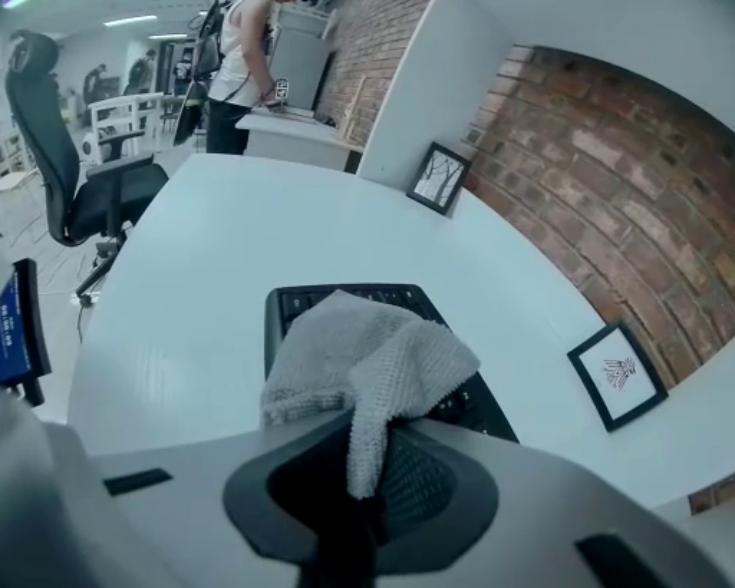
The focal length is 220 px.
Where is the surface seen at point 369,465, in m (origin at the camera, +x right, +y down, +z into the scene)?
(0.001, 0.075, 0.079)

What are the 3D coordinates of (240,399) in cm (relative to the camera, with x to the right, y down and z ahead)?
(-7.6, 6.2, 11.0)

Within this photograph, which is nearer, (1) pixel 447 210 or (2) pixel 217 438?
(2) pixel 217 438

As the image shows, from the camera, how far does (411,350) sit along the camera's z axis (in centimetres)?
10.4

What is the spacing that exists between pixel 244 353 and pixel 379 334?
9.0 centimetres

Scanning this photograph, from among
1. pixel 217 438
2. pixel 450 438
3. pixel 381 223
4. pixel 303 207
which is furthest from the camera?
pixel 381 223

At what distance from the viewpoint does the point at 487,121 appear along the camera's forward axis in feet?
1.58

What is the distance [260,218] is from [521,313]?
1.337ft

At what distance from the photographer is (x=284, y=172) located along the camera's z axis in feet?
1.22

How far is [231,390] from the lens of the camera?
112mm

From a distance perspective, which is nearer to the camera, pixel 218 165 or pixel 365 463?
pixel 365 463

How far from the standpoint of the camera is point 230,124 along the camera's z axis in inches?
36.27

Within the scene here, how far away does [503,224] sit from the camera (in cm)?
41.8

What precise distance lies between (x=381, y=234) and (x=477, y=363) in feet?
0.79

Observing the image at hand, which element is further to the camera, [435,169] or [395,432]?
[435,169]

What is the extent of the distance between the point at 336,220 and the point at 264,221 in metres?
0.10

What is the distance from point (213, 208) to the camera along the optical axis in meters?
0.23

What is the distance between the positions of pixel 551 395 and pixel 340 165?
1.15 meters

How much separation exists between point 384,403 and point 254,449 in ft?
0.18

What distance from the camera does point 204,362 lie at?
0.12 metres

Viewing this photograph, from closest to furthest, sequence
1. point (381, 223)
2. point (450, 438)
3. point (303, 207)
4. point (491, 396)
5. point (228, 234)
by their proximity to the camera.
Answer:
point (450, 438) < point (491, 396) < point (228, 234) < point (303, 207) < point (381, 223)

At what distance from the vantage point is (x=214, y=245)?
0.612 feet

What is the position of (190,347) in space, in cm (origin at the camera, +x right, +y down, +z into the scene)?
(-11.8, 3.4, 11.9)
